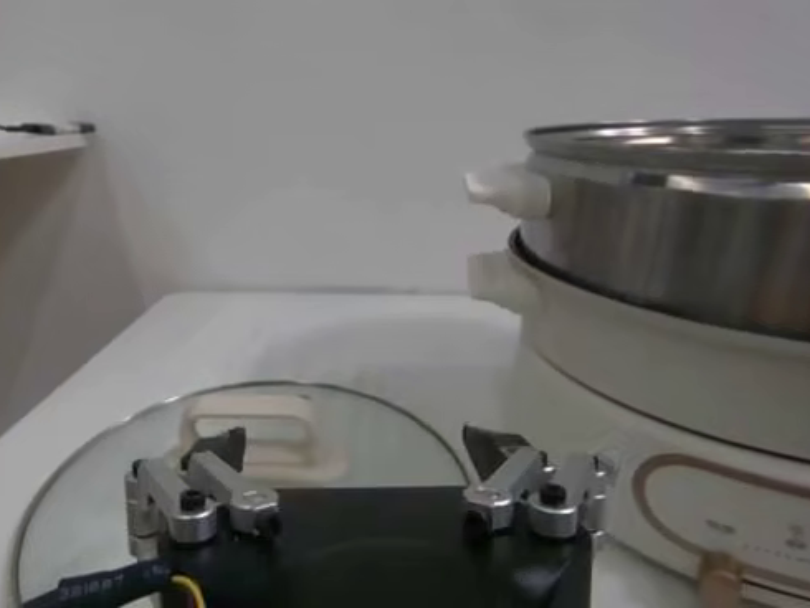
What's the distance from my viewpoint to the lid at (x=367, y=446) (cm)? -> Approximately 39.9cm.
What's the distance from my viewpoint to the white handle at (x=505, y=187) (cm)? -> Approximately 31.2cm.
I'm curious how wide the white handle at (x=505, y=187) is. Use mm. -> Approximately 45mm.
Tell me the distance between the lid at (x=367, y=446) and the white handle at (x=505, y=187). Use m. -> Approximately 0.205m.
